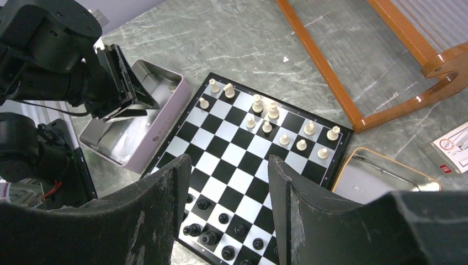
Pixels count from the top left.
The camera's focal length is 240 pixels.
How far apart sideways are the gripper tips and the pawn near (203,103), and in what direction? Report lengths in millimetres. Just the number. Count right as positive. -57
How far left or right of the fingertips is the metal tray near (372,175)? Report lengths in millimetres. Just the number. Positive means right. +215
In the approach direction, what's the distance between the fingertips and the board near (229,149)? Report lengths in millimetres. Just the number. 155
Forward gap along the gripper's axis between gripper tips and the pawn near (203,103)? Report lengths in millimetres. Just the number. 236
